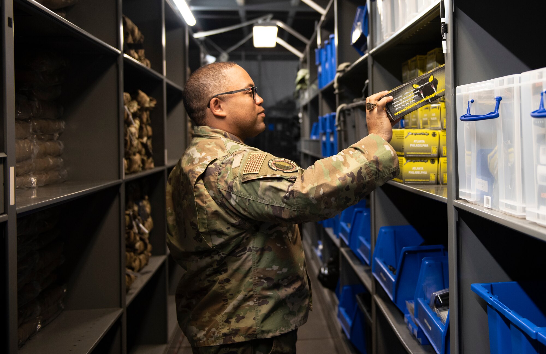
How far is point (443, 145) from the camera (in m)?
1.64
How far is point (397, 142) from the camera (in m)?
1.73
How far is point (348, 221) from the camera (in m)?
2.98
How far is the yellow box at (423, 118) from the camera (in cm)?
168.1
